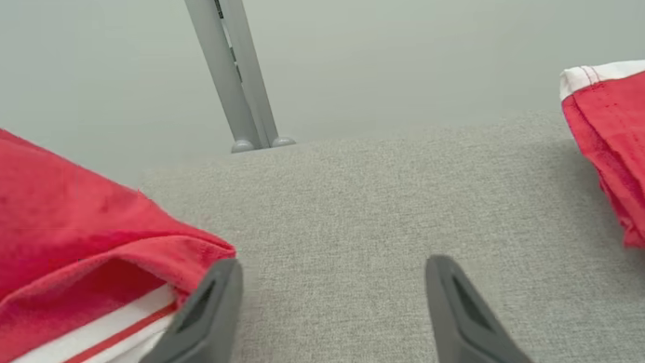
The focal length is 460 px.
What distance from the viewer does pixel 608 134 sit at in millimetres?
244

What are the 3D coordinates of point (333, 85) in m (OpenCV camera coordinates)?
(0.017, -0.137, 0.684)

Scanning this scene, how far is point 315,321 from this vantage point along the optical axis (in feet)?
0.736

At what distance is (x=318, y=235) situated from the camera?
0.930 ft

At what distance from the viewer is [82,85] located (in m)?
0.720

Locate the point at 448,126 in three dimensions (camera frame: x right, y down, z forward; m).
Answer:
(0.108, -0.046, 0.402)

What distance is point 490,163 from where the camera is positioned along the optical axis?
324mm

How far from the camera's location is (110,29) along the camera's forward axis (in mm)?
675

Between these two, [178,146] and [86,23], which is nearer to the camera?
[86,23]

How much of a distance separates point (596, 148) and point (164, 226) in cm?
22.5

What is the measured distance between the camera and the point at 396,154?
14.44 inches

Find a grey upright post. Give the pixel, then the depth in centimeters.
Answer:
(214, 22), 66.3 centimeters

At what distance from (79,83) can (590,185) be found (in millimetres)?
707

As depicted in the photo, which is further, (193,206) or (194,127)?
(194,127)

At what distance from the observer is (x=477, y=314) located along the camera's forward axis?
89mm

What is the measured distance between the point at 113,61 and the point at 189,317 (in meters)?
0.704

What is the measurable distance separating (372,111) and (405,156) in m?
0.355

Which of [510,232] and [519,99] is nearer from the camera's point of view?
[510,232]
